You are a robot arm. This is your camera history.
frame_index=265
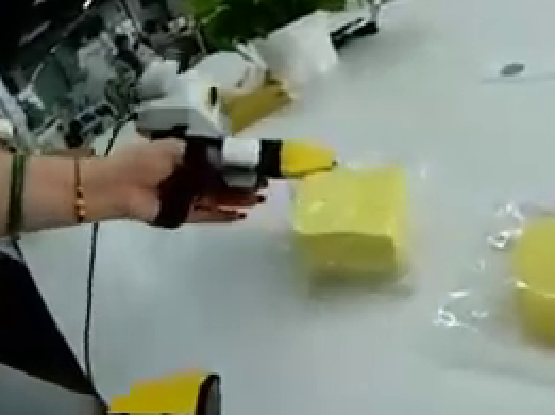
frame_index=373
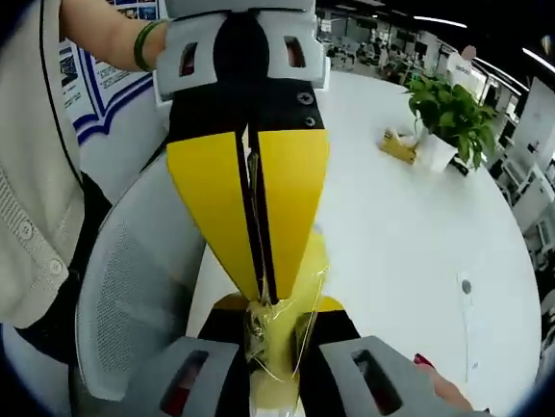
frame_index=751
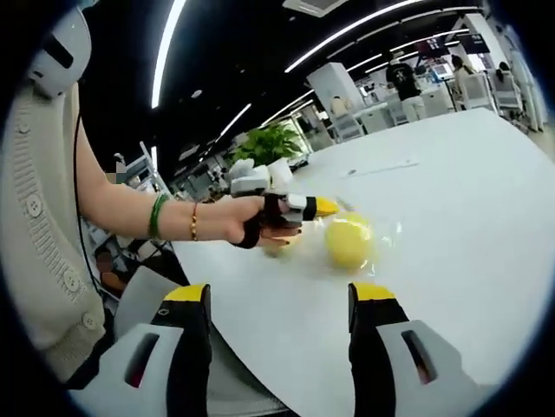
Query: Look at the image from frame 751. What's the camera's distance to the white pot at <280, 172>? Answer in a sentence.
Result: Along the camera's viewing axis, the white pot at <280, 172> is 940 mm out.
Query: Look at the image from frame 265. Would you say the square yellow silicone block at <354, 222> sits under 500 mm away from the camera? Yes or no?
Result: Yes.
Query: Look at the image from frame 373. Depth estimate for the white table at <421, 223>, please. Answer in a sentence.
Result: The distance between the lens and the white table at <421, 223> is 420 mm.
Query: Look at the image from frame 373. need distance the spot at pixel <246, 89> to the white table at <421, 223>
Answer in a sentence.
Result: The 3D distance between the spot at pixel <246, 89> and the white table at <421, 223> comes to 524 mm.
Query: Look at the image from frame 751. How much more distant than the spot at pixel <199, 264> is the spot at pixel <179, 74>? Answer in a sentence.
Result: Along the optical axis, the spot at pixel <179, 74> is offset behind the spot at pixel <199, 264> by 1506 mm.
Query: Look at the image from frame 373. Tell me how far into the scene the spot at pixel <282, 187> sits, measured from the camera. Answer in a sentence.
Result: In camera coordinates, the spot at pixel <282, 187> has a depth of 66 mm.
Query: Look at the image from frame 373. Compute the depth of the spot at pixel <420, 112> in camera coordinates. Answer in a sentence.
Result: The z-distance from the camera to the spot at pixel <420, 112> is 502 mm.
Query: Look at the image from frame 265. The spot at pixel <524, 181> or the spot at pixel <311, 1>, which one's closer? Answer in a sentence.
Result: Of the spot at pixel <311, 1> and the spot at pixel <524, 181>, the camera is closer to the spot at pixel <524, 181>.
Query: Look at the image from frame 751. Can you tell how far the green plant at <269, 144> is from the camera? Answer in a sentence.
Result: The green plant at <269, 144> sits 880 mm from the camera.
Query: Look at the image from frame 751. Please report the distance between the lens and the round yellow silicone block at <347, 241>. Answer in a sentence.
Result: The estimated depth of the round yellow silicone block at <347, 241> from the camera is 255 mm.
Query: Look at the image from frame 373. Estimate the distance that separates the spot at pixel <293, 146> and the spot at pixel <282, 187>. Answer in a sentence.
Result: A straight line from the spot at pixel <293, 146> to the spot at pixel <282, 187> would be 15 mm long.
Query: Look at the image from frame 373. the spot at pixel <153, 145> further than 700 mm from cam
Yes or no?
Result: Yes.
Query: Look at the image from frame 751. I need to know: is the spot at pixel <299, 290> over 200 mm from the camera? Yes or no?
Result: Yes.
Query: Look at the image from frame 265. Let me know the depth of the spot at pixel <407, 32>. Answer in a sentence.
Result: The spot at pixel <407, 32> lies at roughly 863 mm from the camera.
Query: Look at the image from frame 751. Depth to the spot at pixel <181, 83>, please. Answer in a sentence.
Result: Seen from the camera, the spot at pixel <181, 83> lies at a depth of 2381 mm.
